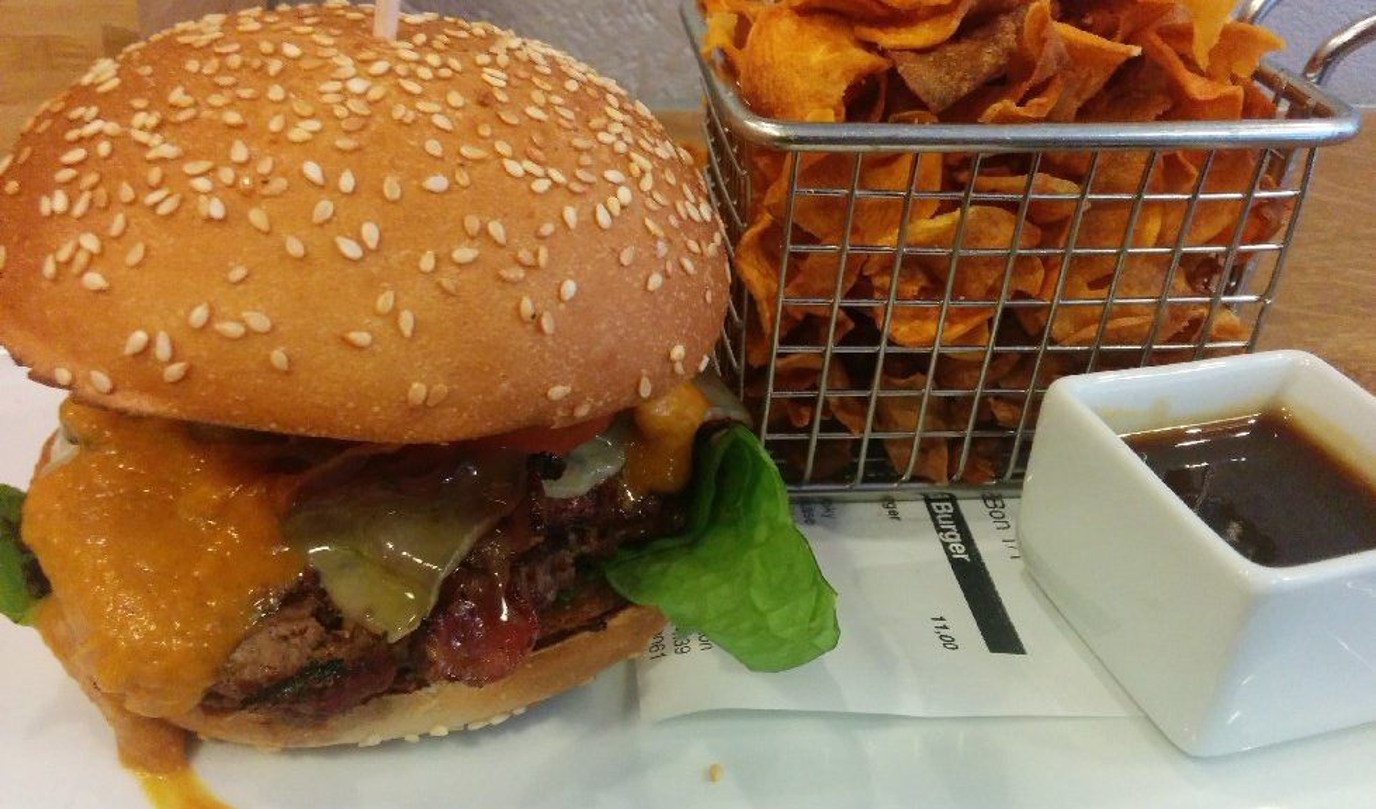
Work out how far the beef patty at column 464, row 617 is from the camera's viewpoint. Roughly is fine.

About 9in.

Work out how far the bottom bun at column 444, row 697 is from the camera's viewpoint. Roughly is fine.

About 9in.

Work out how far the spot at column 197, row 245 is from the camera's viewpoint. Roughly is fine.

About 8in.

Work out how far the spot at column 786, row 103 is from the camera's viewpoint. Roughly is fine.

About 10in.

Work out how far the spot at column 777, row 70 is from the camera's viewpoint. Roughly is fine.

About 10in.

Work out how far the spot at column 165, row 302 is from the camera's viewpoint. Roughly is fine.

About 8in.

